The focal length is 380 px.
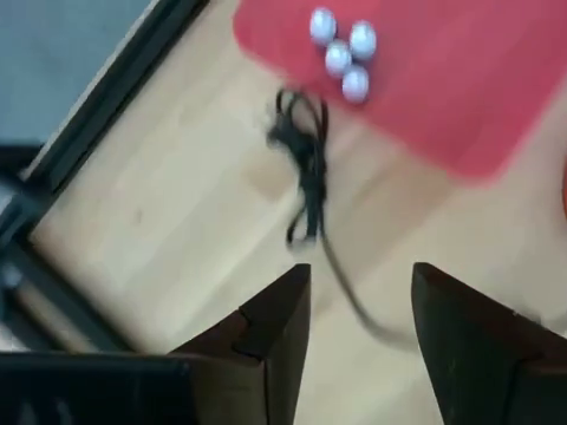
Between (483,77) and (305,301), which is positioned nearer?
(305,301)

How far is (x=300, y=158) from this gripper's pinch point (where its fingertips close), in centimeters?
20.0

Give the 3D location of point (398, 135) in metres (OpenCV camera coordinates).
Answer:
(0.088, -0.059, 0.284)

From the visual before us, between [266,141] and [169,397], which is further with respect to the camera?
[266,141]

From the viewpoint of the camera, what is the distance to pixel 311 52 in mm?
290

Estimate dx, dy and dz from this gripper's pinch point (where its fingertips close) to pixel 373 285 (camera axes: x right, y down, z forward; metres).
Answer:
(0.053, 0.038, 0.194)

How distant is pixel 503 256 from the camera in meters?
0.28

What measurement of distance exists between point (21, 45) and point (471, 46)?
3.665ft

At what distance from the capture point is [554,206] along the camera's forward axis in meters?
0.27

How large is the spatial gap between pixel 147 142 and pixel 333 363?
0.24m

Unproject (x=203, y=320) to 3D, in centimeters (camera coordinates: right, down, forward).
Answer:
(-6.8, 9.4, 33.7)

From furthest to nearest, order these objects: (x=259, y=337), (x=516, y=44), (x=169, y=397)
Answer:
(x=516, y=44)
(x=259, y=337)
(x=169, y=397)

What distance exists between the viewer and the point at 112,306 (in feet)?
1.15

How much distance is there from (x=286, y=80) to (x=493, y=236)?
0.20 m

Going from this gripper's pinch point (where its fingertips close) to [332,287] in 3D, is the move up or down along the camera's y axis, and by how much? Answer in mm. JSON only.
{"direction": "down", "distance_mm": 41}

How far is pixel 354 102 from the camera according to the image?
0.940 feet

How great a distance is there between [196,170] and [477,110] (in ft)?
0.73

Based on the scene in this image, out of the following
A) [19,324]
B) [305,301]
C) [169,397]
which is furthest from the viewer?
[19,324]

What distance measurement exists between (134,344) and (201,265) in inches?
3.88

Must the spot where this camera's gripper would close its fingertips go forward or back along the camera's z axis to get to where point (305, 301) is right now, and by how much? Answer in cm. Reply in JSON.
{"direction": "back", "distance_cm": 2.0}

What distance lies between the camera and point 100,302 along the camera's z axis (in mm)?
353

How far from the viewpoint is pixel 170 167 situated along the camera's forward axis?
32.7cm

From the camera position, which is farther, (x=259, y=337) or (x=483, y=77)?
(x=483, y=77)

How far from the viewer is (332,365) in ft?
1.03

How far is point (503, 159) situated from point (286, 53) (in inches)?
7.19

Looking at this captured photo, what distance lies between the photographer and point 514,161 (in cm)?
26.9

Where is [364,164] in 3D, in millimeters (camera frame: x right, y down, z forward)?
(63, -37, 292)
